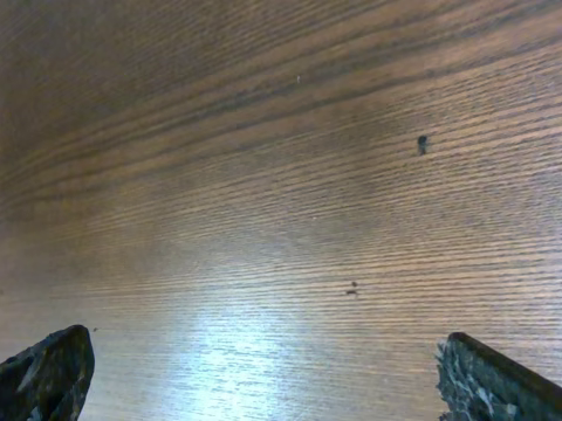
From the lens, the surface at (x=548, y=99) is about 123 millimeters away.
Between the surface at (x=265, y=357) and the surface at (x=556, y=363), the more distant from the lens is the surface at (x=265, y=357).
The surface at (x=556, y=363) and the surface at (x=265, y=357) sit about 129 millimeters from each other.
The distance between the lens and the surface at (x=303, y=103) is 159 millimeters.
From where the picture was taken, the surface at (x=262, y=55) is about 162 millimeters away.
Of the surface at (x=502, y=318) and the surface at (x=313, y=263), the more distant from the viewpoint is the surface at (x=313, y=263).
The surface at (x=548, y=99) and the surface at (x=313, y=263) sit about 107 millimeters from each other.
